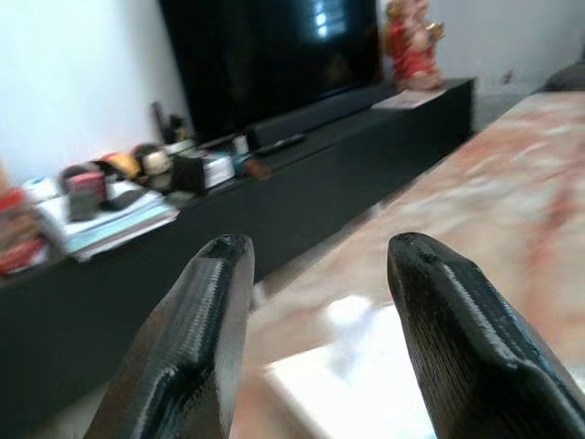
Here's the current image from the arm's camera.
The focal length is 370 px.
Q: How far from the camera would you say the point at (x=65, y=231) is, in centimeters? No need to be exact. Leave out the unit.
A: 80
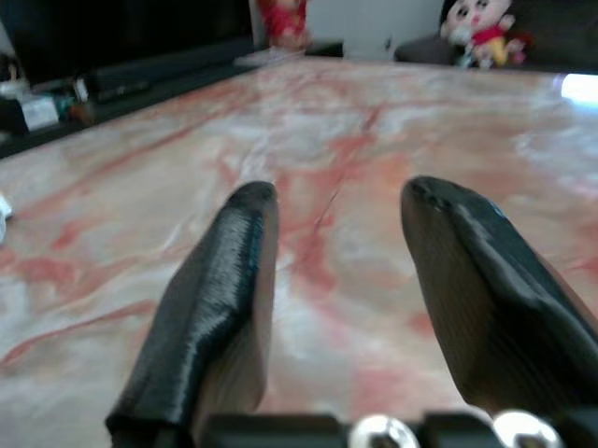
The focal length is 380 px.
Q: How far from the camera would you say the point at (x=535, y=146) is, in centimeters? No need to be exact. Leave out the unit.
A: 40
